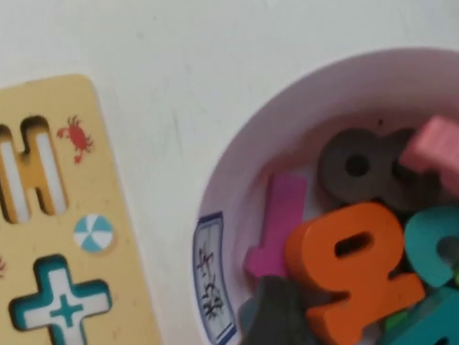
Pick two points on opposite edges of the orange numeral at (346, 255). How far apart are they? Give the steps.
True size ~ 3.4 cm
Edge pixels: (329, 214), (375, 321)
Size in the image = sqrt((375 - 329)**2 + (321 - 214)**2) = 116 px
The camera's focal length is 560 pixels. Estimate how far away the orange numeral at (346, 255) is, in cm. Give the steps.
Depth = focal length * true size / size in the image = 560 * 3.4 / 116 = 16.4 cm
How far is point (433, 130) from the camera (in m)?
0.159
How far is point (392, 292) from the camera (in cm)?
17.1
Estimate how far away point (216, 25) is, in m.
0.191
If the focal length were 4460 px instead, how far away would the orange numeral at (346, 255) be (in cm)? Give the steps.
Depth = focal length * true size / size in the image = 4460 * 3.4 / 116 = 130.7 cm
